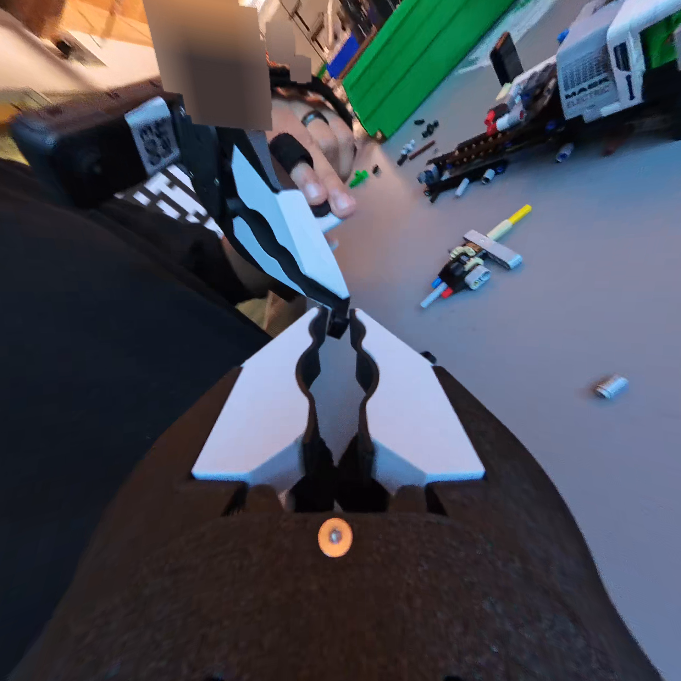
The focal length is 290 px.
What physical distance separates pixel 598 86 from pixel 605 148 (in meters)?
0.038

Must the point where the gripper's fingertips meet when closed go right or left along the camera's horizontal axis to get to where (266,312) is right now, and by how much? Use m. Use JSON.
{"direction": "left", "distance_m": 0.136}

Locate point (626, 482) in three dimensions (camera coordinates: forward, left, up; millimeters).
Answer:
(101, -101, -50)

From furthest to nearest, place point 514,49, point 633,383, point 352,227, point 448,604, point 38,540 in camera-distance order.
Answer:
point 352,227
point 514,49
point 38,540
point 633,383
point 448,604

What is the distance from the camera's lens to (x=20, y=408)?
18.5cm

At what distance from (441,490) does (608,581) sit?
0.086 m

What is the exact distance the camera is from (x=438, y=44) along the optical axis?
42.8 cm

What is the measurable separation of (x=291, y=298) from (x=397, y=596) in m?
0.441

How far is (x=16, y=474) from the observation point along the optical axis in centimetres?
17.0

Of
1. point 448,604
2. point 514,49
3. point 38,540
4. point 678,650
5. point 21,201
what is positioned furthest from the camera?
point 21,201

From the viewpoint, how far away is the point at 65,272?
240 mm

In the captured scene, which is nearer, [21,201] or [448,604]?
[448,604]

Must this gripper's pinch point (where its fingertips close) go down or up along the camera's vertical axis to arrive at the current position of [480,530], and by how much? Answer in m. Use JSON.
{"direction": "down", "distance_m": 0.051}

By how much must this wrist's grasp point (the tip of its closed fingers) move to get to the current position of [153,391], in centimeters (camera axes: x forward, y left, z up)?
(8.9, 15.7, -5.8)

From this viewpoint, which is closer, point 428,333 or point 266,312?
point 428,333

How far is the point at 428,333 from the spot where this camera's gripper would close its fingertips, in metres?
0.084

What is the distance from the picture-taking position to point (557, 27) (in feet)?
0.947

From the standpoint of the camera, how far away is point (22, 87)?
2.246 meters

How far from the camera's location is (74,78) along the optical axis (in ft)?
8.949

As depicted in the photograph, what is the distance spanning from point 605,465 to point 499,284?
11.2 cm

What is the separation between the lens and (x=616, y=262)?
0.457 ft

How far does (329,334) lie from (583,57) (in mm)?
191

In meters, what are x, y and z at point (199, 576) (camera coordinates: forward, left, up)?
(0.045, 0.022, -0.037)

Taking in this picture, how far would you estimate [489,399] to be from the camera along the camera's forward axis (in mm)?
150

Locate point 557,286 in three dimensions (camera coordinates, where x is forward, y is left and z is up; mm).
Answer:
(155, -117, 29)

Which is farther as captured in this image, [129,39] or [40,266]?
[129,39]

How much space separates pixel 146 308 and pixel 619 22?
35.8 centimetres
